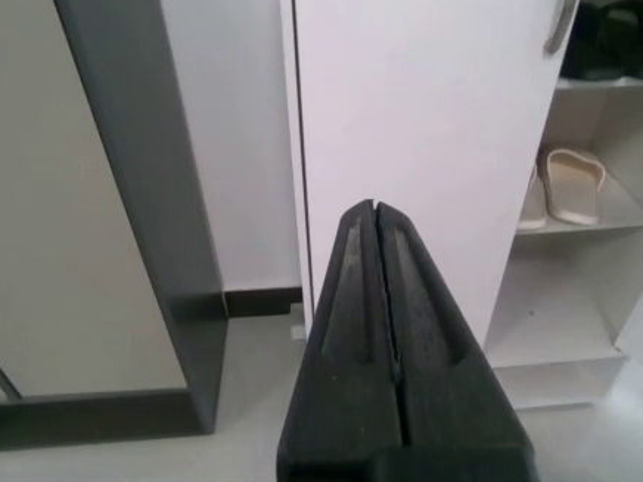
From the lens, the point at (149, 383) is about 0.529m away.
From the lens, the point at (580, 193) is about 0.510m away.
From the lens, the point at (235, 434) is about 0.611m away.
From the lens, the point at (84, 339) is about 0.480m away.
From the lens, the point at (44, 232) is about 0.396m away.
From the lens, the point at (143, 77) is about 0.420m away.
